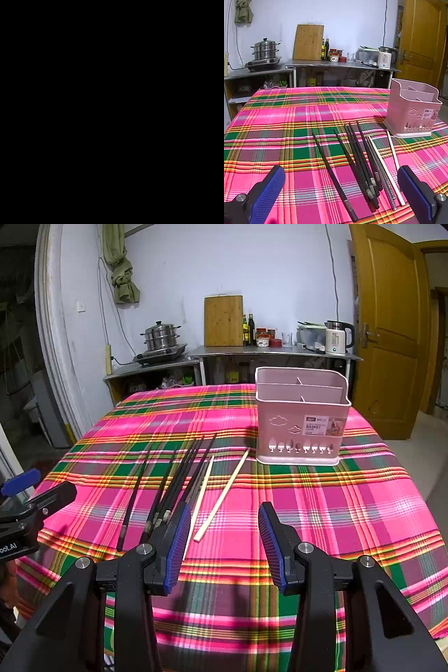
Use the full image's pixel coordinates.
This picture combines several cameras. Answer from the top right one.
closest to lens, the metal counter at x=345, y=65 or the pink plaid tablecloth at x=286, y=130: the pink plaid tablecloth
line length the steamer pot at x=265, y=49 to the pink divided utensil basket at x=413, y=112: 4.6 feet
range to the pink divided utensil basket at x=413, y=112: 1.1 feet
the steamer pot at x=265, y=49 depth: 4.0 feet
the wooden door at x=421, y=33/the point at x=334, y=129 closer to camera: the point at x=334, y=129
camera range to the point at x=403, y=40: 4.7 feet
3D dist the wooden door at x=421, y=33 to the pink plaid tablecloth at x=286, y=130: 6.3 feet
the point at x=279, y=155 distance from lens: 0.9 feet
